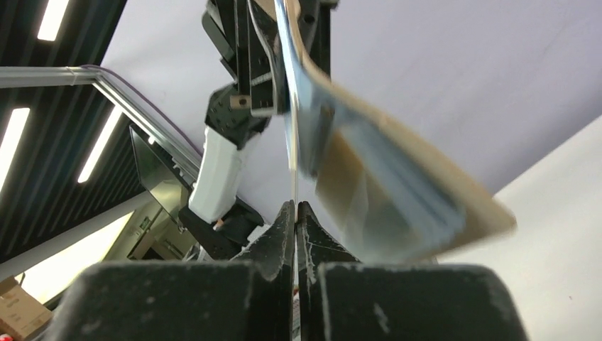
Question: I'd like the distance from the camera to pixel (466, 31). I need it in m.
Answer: about 0.59 meters

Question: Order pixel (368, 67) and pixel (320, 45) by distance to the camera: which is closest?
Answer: pixel (320, 45)

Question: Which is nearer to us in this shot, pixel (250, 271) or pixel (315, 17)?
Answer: pixel (250, 271)

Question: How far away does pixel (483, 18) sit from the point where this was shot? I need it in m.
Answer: about 0.57 meters

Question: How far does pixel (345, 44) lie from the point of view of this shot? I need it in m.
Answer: about 0.65 meters

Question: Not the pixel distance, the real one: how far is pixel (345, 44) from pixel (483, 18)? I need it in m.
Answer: about 0.26 meters

